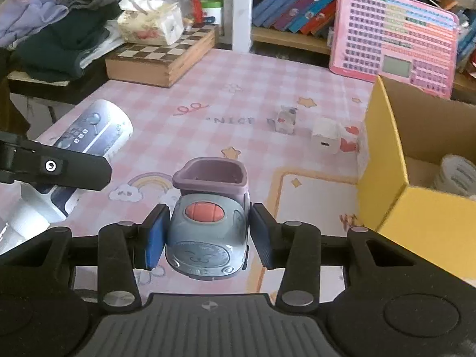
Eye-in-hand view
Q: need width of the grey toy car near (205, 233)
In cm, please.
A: Somewhere near 3.3 centimetres.
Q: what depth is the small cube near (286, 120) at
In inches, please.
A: That's 17.4 inches.
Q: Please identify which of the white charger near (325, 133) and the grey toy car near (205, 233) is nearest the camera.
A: The grey toy car sits closer.
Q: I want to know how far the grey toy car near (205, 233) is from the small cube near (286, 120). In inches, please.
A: roughly 13.9 inches
